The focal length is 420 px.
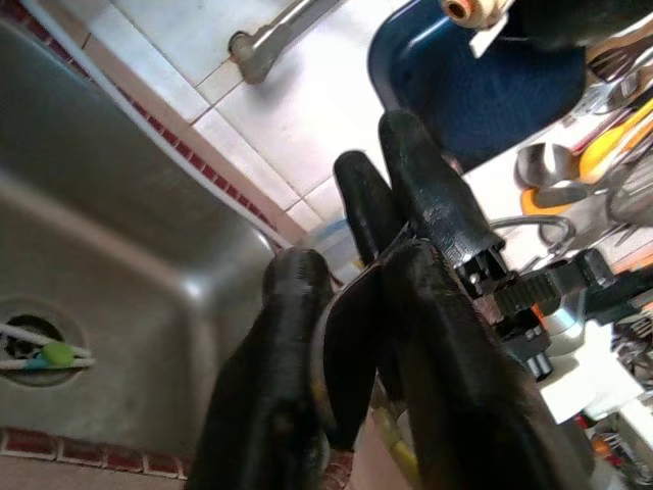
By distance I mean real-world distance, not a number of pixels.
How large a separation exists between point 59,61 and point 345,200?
317mm

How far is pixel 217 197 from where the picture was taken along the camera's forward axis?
18.26 inches

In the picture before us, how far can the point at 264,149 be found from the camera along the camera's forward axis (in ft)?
1.810

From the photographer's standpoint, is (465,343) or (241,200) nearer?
(465,343)

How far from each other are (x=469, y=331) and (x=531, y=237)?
0.882 metres

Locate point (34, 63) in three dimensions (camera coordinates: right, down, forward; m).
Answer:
(-0.242, -0.150, 0.327)

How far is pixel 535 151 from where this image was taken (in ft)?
2.136

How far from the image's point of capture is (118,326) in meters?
0.427

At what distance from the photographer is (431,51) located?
1.573ft

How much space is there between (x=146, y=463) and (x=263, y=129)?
42.9 cm

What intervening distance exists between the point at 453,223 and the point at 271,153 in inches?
17.91

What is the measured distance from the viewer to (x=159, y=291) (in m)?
0.496

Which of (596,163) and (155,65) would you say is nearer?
(155,65)

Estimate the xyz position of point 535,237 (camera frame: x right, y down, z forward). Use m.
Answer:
(0.430, -0.022, 0.856)

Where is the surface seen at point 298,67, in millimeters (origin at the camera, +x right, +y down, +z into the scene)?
(-40, -219, 492)

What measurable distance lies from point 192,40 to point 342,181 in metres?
0.367

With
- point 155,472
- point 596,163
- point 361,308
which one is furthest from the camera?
point 596,163

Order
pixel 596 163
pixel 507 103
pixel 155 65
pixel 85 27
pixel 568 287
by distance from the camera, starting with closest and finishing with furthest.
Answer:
pixel 568 287 → pixel 85 27 → pixel 155 65 → pixel 507 103 → pixel 596 163

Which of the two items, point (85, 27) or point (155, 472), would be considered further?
point (85, 27)

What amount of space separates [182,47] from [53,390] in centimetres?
35.9

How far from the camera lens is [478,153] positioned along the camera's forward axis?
608 millimetres

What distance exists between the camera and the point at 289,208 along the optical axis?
63.1 cm

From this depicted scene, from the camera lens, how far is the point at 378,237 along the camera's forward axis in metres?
0.154
